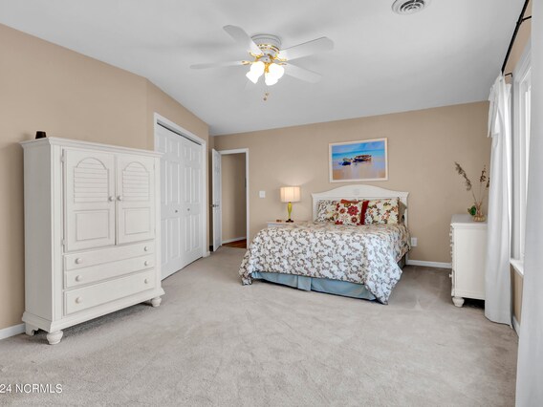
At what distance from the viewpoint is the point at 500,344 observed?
2.04 m

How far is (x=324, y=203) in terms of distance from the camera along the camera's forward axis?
4875mm

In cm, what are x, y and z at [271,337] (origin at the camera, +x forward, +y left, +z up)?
(226, 0, -102)

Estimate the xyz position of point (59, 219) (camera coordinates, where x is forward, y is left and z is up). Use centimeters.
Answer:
(231, 160, -12)

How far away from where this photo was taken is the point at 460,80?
337cm

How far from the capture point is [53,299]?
2269 millimetres

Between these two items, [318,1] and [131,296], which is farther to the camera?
[131,296]

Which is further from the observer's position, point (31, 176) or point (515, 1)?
point (31, 176)

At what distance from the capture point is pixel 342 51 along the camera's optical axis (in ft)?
9.01

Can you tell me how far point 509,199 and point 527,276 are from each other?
62.3 inches

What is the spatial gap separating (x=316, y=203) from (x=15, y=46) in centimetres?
410

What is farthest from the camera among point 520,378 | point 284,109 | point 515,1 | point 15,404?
point 284,109

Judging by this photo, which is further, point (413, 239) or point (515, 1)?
point (413, 239)

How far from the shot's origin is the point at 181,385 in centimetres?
171

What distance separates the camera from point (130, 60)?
3.02m

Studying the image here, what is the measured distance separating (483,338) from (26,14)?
4.13m

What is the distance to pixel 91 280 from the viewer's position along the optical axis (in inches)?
97.7

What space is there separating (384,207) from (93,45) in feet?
12.8

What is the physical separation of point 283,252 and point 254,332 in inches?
47.8

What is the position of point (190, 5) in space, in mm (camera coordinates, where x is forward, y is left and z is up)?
(2142, 571, 1411)

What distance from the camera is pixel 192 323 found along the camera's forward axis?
2538mm

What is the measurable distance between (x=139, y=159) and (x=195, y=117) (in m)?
2.28

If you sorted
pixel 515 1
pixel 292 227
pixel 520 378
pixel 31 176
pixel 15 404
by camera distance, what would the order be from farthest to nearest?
1. pixel 292 227
2. pixel 31 176
3. pixel 515 1
4. pixel 15 404
5. pixel 520 378
